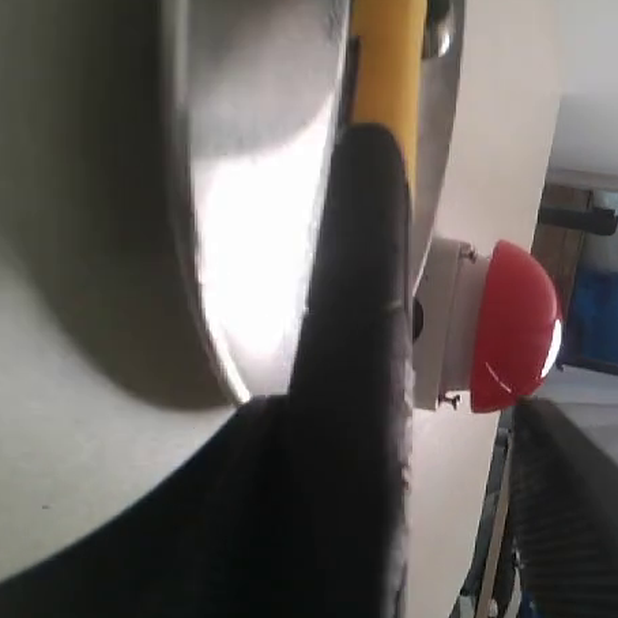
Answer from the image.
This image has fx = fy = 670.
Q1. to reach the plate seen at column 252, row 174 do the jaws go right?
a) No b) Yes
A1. a) No

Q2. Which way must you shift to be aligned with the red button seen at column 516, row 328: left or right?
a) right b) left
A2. a) right

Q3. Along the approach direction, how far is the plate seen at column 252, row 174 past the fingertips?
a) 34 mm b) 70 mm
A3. b) 70 mm

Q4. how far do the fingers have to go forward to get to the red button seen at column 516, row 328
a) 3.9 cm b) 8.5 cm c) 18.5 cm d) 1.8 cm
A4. c) 18.5 cm

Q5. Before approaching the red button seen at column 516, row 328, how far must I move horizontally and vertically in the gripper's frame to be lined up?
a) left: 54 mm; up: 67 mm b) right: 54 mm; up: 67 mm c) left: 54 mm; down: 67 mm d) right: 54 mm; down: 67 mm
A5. d) right: 54 mm; down: 67 mm

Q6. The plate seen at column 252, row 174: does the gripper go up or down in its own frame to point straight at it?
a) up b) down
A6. a) up

